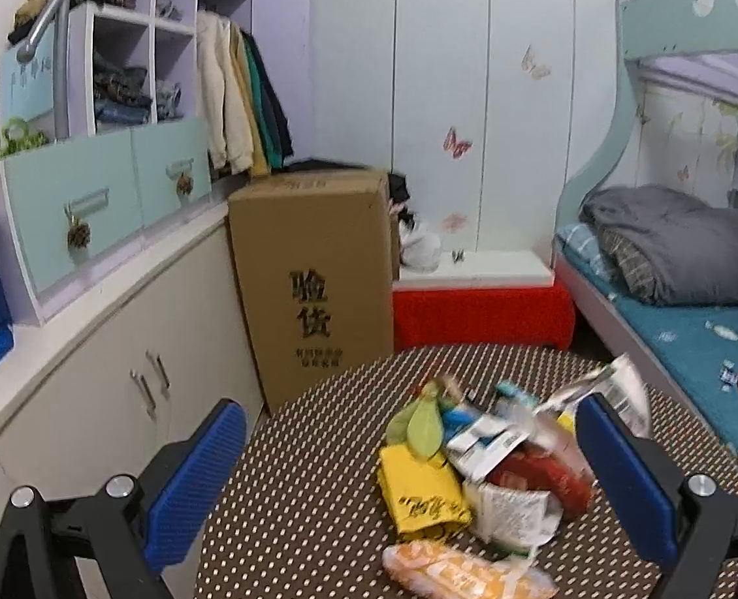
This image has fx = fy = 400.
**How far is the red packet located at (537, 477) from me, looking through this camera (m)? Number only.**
0.281

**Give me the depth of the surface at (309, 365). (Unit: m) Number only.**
1.278

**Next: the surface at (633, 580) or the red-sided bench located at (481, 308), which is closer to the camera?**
surface at (633, 580)

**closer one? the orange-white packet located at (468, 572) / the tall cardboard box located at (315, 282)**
orange-white packet

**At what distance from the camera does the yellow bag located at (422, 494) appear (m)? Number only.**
0.302

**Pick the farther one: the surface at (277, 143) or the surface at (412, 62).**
surface at (412, 62)

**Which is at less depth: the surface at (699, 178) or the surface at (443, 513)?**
surface at (443, 513)

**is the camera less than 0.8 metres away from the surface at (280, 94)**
no

